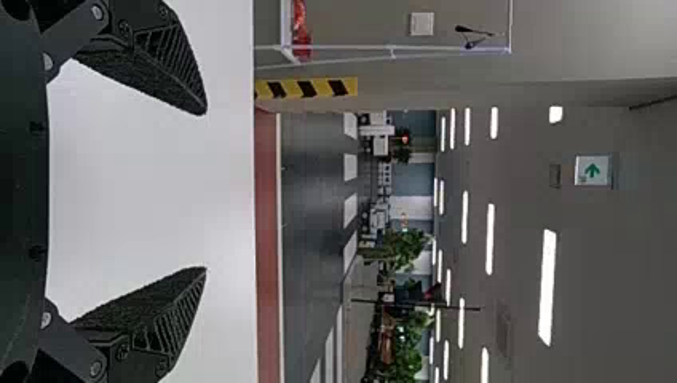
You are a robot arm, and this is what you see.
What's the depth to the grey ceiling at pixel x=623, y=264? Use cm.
252 cm
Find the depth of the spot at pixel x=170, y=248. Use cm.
38 cm
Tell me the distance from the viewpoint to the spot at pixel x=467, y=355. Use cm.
759 cm
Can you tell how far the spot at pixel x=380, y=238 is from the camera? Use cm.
965 cm
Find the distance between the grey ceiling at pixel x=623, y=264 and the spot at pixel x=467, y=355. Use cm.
598 cm
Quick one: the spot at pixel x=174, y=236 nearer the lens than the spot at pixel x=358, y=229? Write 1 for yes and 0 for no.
1
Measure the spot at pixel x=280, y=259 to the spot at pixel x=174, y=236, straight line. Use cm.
288 cm
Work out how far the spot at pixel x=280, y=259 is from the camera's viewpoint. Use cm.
318 cm
